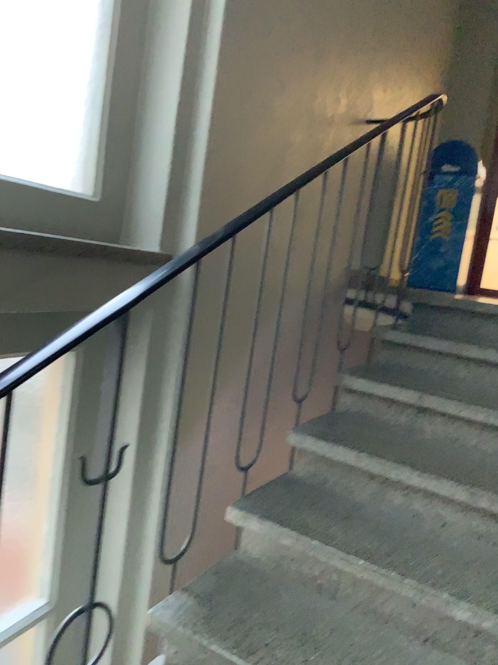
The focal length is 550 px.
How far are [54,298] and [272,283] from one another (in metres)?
1.08

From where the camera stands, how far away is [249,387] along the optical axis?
233 centimetres

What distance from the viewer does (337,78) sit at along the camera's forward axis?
2625 millimetres

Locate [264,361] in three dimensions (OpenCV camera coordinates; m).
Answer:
(0.07, 0.16, 2.45)

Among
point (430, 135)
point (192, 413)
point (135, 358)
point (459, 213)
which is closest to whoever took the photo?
point (135, 358)

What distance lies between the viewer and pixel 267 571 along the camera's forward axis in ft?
5.07

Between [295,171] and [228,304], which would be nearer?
[228,304]

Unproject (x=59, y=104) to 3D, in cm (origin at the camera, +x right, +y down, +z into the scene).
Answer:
(-50, -59, 147)

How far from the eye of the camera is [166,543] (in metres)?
1.92

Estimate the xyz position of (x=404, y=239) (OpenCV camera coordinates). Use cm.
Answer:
(75, -41, 267)

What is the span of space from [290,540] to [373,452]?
0.41 metres

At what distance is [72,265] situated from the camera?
135cm

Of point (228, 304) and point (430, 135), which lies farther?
point (430, 135)

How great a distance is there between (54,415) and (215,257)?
741 millimetres

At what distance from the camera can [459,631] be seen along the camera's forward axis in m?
1.29

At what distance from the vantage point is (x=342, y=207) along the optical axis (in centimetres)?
284

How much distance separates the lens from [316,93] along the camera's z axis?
243 cm

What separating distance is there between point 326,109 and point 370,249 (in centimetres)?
134

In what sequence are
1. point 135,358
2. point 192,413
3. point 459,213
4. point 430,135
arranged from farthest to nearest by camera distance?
1. point 459,213
2. point 430,135
3. point 192,413
4. point 135,358

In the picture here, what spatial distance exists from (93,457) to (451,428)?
1.17 meters

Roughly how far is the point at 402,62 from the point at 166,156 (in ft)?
8.38

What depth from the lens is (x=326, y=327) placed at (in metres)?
3.12

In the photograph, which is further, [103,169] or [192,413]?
[192,413]
